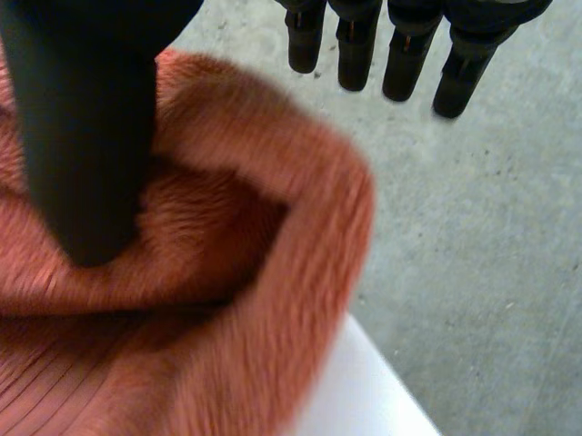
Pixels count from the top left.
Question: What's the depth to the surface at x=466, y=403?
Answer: 63.7 cm

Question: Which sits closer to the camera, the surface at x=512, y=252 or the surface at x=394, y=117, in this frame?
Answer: the surface at x=394, y=117

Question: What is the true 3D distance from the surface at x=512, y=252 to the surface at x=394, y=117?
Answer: 30.6 cm

